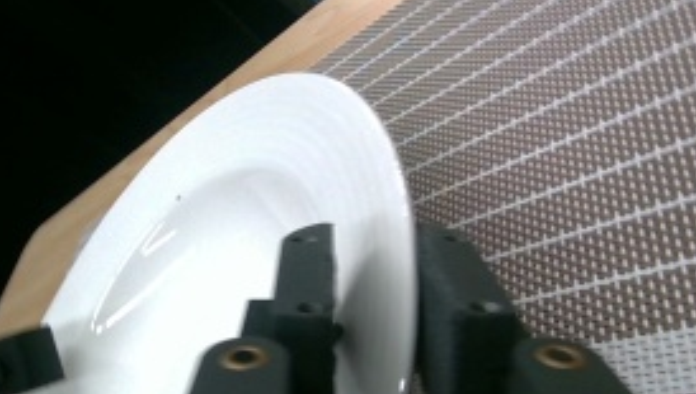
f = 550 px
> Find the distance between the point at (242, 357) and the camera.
Roughly 70mm from the viewpoint.
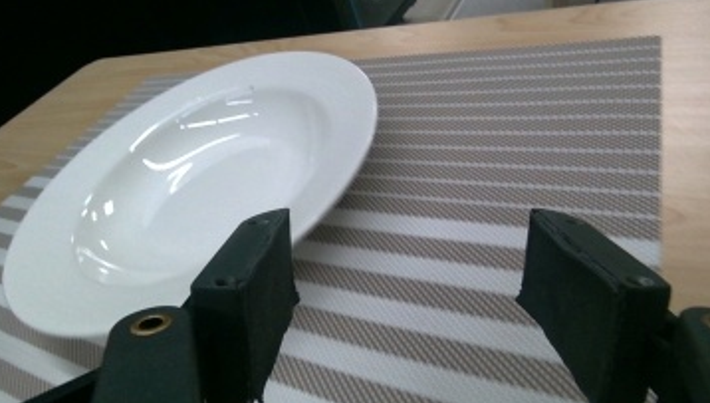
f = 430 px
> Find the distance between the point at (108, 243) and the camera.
Roughly 252mm from the viewpoint.
